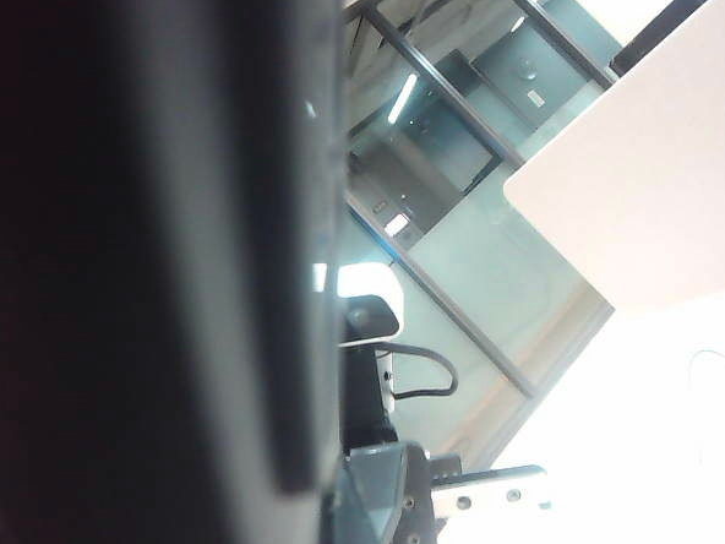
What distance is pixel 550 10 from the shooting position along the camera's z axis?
134.64 inches

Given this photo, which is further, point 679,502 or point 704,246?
point 704,246

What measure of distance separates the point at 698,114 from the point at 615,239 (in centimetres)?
27.7

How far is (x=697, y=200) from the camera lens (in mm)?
733

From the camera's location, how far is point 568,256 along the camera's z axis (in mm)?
1007

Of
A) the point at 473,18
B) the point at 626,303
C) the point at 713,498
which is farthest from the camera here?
the point at 473,18

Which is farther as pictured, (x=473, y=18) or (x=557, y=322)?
(x=473, y=18)

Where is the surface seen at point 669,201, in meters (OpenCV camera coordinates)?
(0.418, -0.096, 0.764)

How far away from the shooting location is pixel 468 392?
3040 mm

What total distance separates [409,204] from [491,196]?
483mm

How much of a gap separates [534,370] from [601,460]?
243.3cm

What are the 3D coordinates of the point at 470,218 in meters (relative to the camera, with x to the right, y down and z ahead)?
(0.632, -0.311, 3.244)

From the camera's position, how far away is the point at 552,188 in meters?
0.90

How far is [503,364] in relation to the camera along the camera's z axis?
3.06 meters

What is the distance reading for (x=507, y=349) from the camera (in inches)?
121.31

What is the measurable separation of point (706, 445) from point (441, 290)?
253.5 cm

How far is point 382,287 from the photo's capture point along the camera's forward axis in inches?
8.70

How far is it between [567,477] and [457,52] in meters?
3.25

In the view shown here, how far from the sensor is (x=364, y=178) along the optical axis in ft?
10.92

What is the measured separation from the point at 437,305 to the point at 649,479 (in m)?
2.51

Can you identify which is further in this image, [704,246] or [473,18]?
[473,18]

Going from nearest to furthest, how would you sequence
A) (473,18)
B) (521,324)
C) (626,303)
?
1. (626,303)
2. (521,324)
3. (473,18)

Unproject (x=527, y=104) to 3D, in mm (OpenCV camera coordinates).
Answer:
(1030, -1046, 3483)
